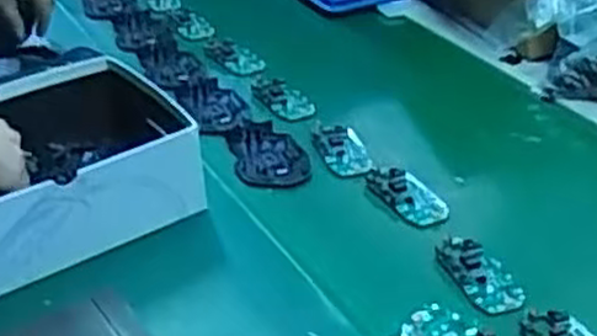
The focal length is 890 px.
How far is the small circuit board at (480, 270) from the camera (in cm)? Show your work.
Endpoints: (446, 237), (511, 312)
Physical span ≈ 8.2 cm
Apparent span = √((511 - 446)² + (312 - 237)²) = 99 px
Depth = focal length · physical span / apparent span = 890 · 8.2 / 99 = 73.7 cm
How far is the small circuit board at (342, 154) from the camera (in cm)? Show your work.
Endpoints: (326, 125), (359, 177)
Physical span ≈ 6.0 cm
Apparent span = √((359 - 326)² + (177 - 125)²) = 62 px
Depth = focal length · physical span / apparent span = 890 · 6.0 / 62 = 86.1 cm
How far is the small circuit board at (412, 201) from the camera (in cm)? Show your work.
Endpoints: (375, 168), (439, 226)
Physical span ≈ 7.8 cm
Apparent span = √((439 - 375)² + (226 - 168)²) = 86 px
Depth = focal length · physical span / apparent span = 890 · 7.8 / 86 = 80.7 cm
